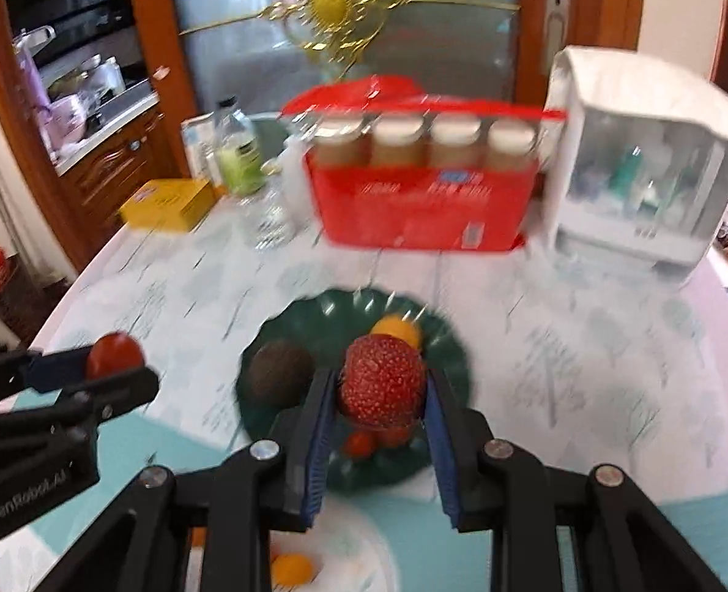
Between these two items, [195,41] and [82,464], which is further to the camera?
[195,41]

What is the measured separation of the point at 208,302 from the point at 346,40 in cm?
46.0

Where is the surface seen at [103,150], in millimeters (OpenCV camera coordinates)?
(-1094, -584, 1190)

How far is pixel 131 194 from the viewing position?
141.8 cm

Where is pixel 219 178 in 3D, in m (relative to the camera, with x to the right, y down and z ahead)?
(-0.273, -0.218, 0.644)

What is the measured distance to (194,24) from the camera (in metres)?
0.510

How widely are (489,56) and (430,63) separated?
96 mm

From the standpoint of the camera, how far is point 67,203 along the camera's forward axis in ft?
3.396

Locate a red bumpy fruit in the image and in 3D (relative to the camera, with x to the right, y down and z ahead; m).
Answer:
(382,380), at (0.005, 0.025, 0.109)

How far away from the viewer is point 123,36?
148.5 cm

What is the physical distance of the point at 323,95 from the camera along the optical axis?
0.391 metres

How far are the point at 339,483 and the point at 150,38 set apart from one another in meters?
0.798

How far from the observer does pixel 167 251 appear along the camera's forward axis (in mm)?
578

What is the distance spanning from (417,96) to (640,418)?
0.445m

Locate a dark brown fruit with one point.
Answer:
(279,369)

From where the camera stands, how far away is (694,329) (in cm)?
37.7

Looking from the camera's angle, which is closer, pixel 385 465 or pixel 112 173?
pixel 385 465

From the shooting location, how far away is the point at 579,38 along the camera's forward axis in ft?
1.283

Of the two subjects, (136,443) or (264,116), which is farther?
(264,116)
